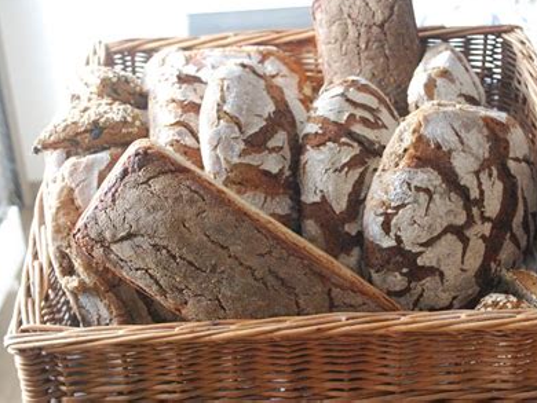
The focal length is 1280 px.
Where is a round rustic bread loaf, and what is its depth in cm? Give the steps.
Position in the image: (449, 207)
Opposite edges: (408, 306), (488, 110)
Apparent size = √((488 - 408)² + (306 - 110)²) = 212 px
True size ≈ 19.0 cm
Depth = focal length × true size / apparent size = 1280 × 19.0 / 212 = 114.7 cm
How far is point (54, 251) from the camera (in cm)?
116.5
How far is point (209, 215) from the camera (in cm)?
105.9
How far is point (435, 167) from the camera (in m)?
1.14
